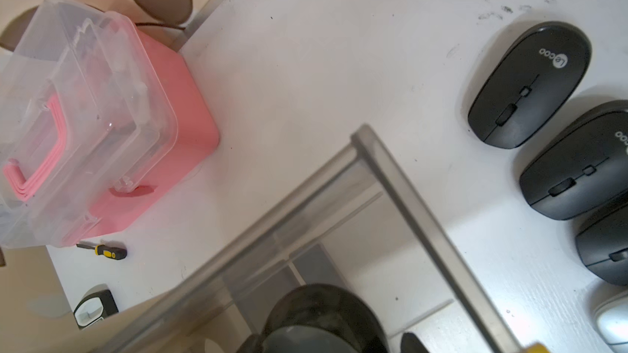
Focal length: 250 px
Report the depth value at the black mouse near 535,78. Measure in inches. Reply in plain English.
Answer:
From the viewpoint of this photo, the black mouse near 535,78 is 7.6 inches away.
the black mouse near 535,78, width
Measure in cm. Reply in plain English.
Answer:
The true width of the black mouse near 535,78 is 5.6 centimeters.
